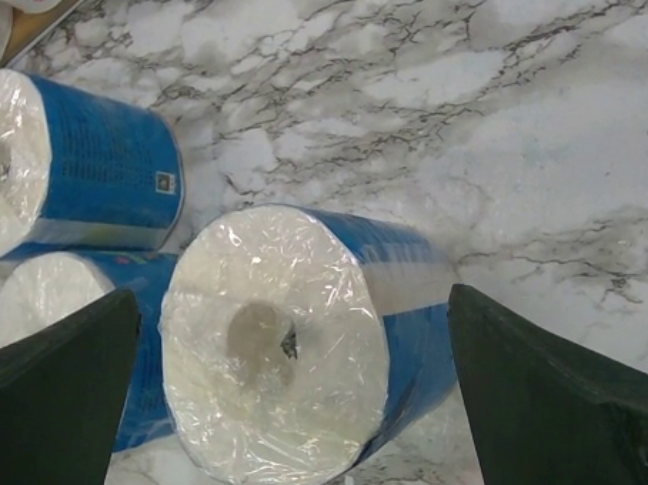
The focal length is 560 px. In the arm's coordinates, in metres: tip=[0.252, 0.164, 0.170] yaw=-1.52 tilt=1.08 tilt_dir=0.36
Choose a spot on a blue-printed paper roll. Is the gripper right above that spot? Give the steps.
Blue-printed paper roll: pixel (47, 287)
Going straight down, the gripper lands at: (373, 299)
Error right in the image ≈ -0.177 m
Error up in the image ≈ 0.008 m
Image right, in the arm's axes = (cos(yaw), sin(yaw)) = (cos(-1.52), sin(-1.52)) = (0.051, -0.999)
Image up, in the arm's axes = (-sin(yaw), cos(yaw)) = (0.999, 0.051)
Move = error right · image right + error up · image up = -0.177 · (0.051, -0.999) + 0.008 · (0.999, 0.051) = (-0.001, 0.177) m
Goal = tip + move = (0.252, 0.164) + (-0.001, 0.177) = (0.251, 0.341) m
Distance to move = √((-0.001)² + 0.177²) = 0.177 m
Lined up (within 0.02 m)? 0.177 ≥ 0.02, so no
